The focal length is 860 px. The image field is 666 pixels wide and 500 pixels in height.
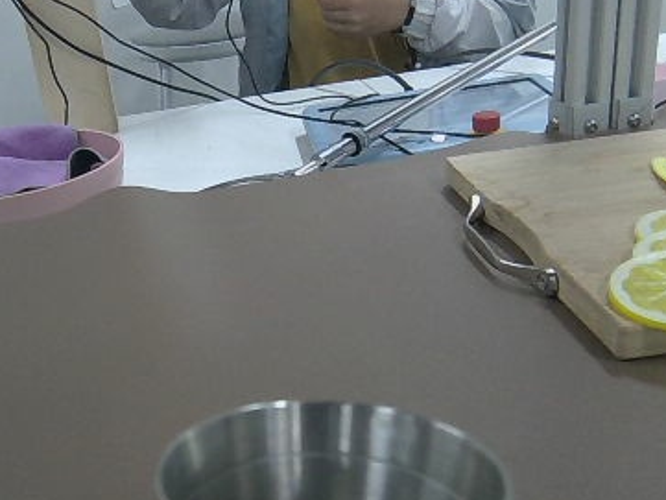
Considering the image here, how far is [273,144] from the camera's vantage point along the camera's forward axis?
3.484 ft

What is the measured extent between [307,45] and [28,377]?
3.426 ft

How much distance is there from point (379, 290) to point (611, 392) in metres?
0.136

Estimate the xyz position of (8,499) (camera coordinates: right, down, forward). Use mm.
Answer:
(-123, 95, 312)

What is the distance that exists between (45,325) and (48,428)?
99 mm

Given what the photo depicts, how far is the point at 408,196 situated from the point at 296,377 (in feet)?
0.724

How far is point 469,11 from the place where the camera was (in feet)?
4.221

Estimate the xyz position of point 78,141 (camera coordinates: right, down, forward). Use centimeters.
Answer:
(-24.5, -10.6, 81.8)

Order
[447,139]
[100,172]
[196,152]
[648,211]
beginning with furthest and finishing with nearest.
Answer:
[196,152], [447,139], [100,172], [648,211]

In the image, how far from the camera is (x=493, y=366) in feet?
1.236

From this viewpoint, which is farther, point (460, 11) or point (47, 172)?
point (460, 11)

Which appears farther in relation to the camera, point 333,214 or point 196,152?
point 196,152

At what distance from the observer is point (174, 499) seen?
12.3cm

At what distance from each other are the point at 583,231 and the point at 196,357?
20.8 cm

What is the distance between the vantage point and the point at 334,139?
36.93 inches

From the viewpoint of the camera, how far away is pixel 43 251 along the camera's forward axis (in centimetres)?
53.2

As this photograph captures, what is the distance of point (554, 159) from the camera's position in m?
0.557

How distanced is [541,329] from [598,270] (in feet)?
0.132

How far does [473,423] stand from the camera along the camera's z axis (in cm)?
34.0

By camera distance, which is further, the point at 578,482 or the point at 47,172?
the point at 47,172

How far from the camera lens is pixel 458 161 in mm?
572

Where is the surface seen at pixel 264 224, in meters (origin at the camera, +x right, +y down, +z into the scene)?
(-0.043, -0.016, 0.546)

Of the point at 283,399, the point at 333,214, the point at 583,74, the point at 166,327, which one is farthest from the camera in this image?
the point at 583,74
